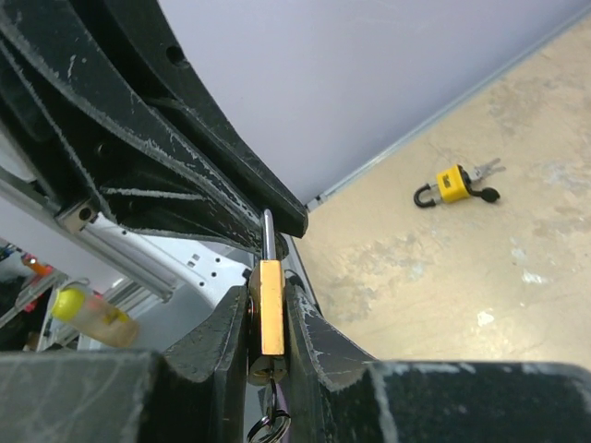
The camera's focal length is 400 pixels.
Q: Tell me the distance from the camera to the surface at (415, 336). Give it in metres. Number only.
A: 0.498
Q: Tell me the distance between the surface at (415, 336) and the surface at (12, 322). Give it in metres. Number only.
A: 1.603
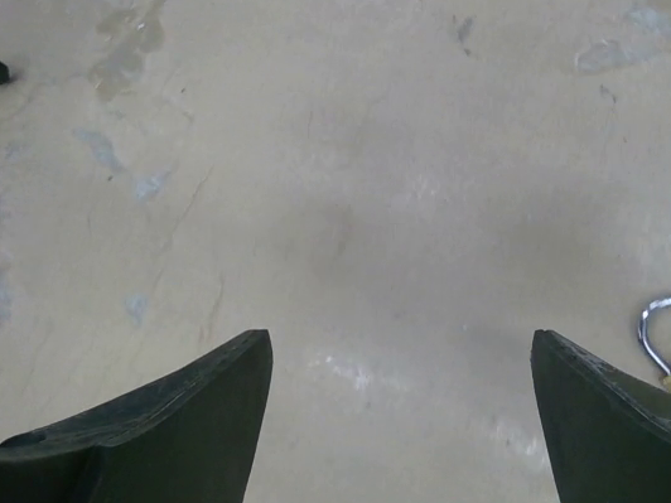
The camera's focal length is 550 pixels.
Q: Tell me the distance from the camera to the surface at (566, 286). Give it in metres. Number only.
A: 0.230
Q: Tell me the distance between the surface at (537, 206) and the surface at (421, 426). Give it in metres. Number only.
A: 0.118
